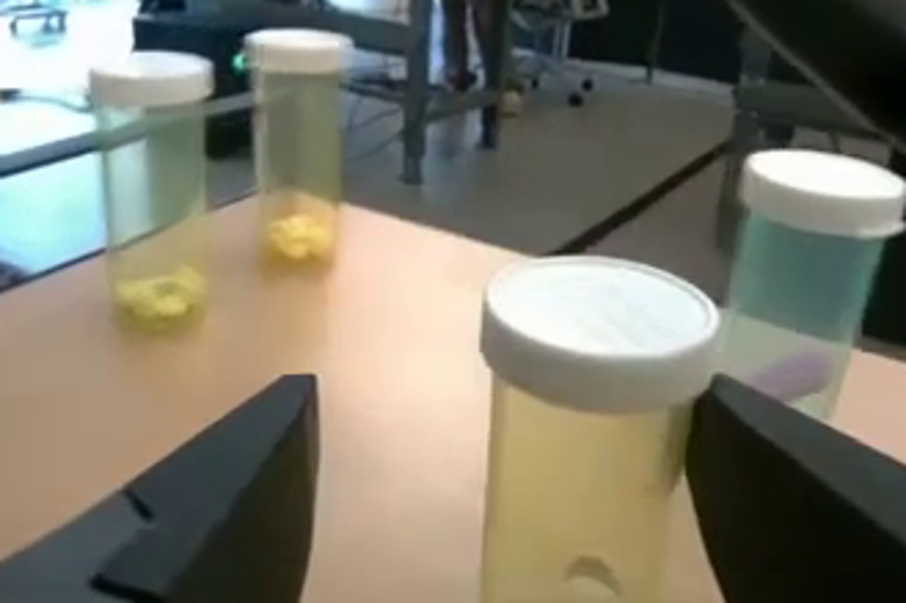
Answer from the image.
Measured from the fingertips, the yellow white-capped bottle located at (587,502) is 12 millimetres away.
